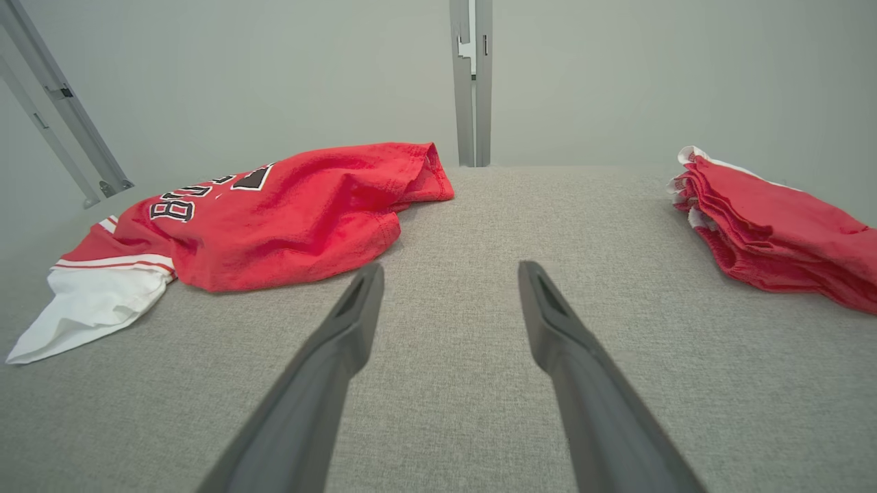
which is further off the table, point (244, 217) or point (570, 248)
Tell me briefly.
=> The one that's higher is point (244, 217).
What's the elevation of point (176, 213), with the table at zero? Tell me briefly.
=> Relative to the table, the height of point (176, 213) is 3.9 cm.
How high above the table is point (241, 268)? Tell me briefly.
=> Relative to the table, the height of point (241, 268) is 2.0 cm.
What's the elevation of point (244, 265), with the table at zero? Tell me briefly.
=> Relative to the table, the height of point (244, 265) is 2.2 cm.
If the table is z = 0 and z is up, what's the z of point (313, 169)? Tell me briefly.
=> Relative to the table, the height of point (313, 169) is 5.3 cm.
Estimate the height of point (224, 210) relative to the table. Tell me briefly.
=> Relative to the table, the height of point (224, 210) is 5.2 cm.
